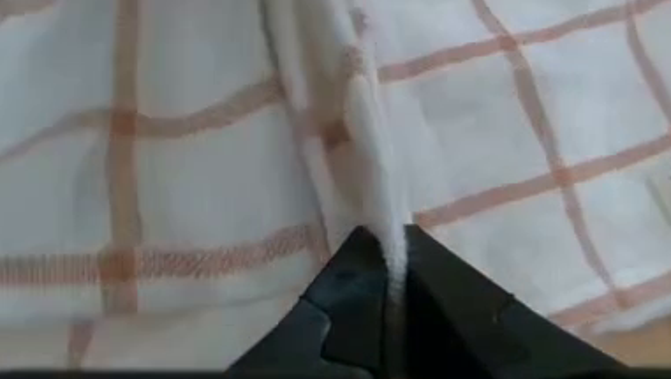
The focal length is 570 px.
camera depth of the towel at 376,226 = 4.1 in
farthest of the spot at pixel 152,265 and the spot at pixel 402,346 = the spot at pixel 152,265
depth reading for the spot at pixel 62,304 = 6.8 in
